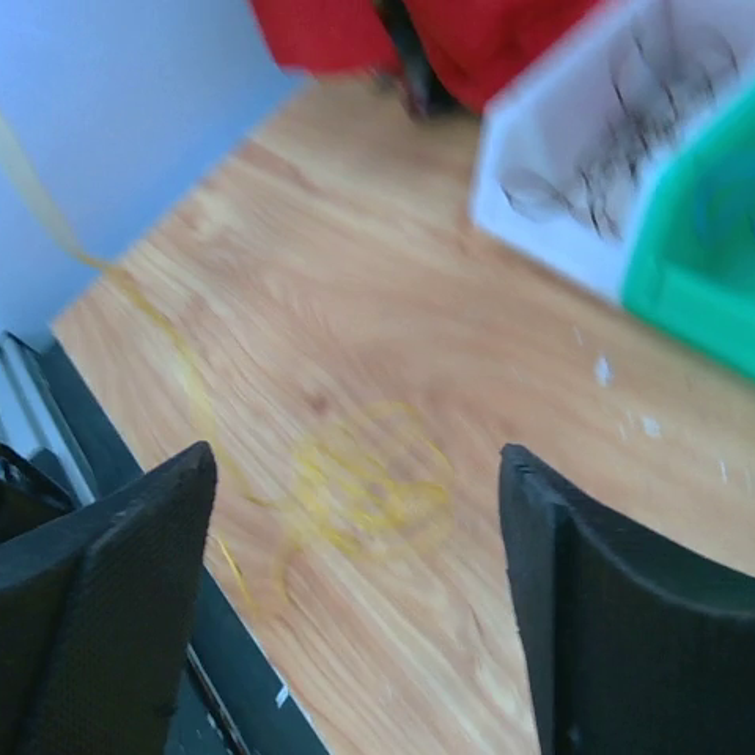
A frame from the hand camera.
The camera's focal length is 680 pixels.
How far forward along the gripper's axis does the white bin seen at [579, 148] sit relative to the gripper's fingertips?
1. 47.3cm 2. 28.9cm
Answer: 2. 28.9cm
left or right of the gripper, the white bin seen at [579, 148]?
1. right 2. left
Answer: 1. right
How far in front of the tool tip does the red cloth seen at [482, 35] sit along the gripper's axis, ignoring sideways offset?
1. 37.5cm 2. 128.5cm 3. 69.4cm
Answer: 1. 37.5cm
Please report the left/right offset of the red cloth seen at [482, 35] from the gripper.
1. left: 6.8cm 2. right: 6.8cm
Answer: 2. right: 6.8cm
